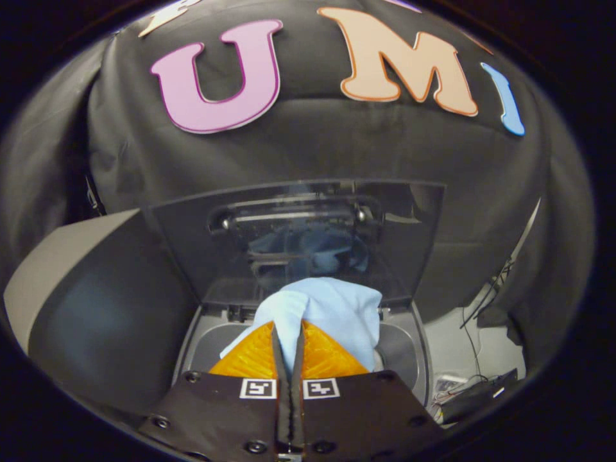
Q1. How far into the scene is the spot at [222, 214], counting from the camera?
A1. Looks like 220 millimetres.

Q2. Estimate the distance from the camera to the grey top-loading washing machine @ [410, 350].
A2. 221 millimetres.

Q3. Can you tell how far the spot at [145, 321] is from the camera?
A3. Looks like 187 millimetres.

